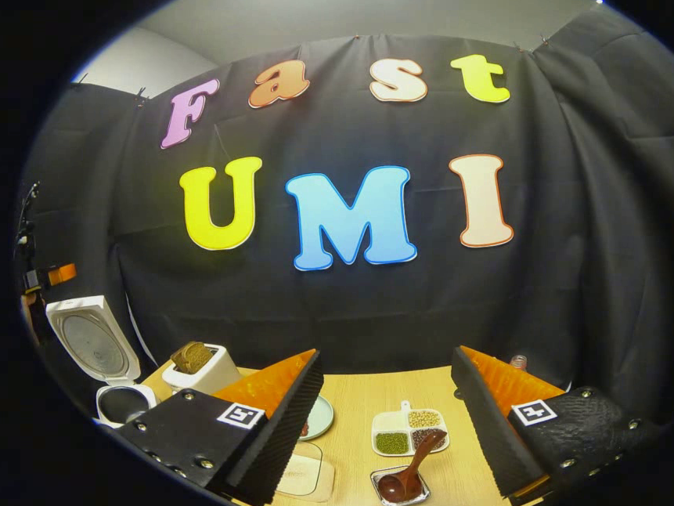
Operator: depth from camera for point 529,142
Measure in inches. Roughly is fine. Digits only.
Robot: 22
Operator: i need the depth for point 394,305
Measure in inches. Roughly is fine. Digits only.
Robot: 27
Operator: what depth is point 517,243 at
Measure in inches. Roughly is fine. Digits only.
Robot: 24
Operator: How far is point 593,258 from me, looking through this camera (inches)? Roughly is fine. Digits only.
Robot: 17
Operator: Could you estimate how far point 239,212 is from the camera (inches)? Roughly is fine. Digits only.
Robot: 28
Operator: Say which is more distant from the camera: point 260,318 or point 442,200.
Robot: point 260,318
